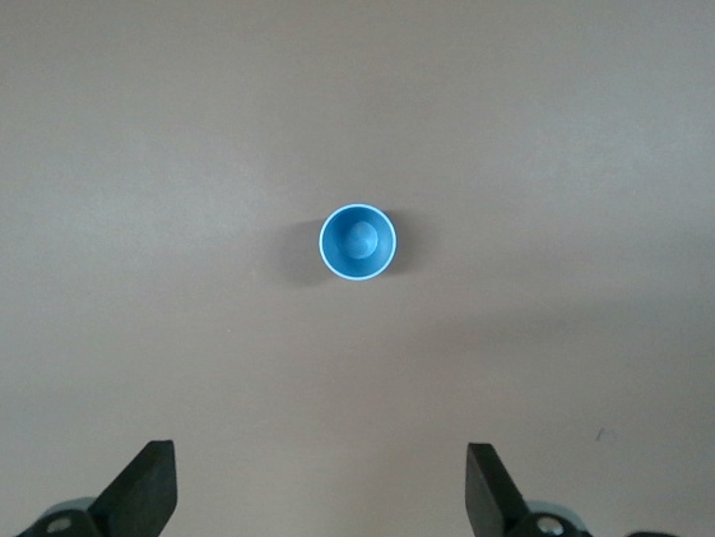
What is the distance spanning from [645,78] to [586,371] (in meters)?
0.367

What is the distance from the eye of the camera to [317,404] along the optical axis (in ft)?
2.061

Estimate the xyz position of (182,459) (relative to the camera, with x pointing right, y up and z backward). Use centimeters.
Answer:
(-22.8, -24.9, -63.0)

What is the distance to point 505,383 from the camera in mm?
630

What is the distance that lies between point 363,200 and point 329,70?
0.159 m

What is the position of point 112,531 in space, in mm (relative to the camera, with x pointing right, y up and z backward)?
(-58, -63, -114)

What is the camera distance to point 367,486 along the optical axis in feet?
2.093

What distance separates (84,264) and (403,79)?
453 mm

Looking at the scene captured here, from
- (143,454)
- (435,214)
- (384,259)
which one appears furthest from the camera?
(435,214)

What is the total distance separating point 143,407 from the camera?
2.047 ft

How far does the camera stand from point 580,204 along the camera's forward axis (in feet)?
2.016

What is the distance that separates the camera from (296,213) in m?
0.610

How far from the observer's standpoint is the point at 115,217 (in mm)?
605

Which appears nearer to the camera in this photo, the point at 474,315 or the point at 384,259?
the point at 384,259

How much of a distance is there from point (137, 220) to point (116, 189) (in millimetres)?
44

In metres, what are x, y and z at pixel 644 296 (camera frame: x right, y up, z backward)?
(0.363, -0.036, -0.625)

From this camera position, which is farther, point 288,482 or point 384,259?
point 288,482

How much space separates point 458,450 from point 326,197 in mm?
367

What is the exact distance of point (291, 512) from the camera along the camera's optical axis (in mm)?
639

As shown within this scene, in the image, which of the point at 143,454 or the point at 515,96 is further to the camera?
the point at 515,96

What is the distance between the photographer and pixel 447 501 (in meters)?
0.642

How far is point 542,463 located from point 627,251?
294mm

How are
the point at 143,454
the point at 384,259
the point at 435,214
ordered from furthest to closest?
1. the point at 435,214
2. the point at 384,259
3. the point at 143,454
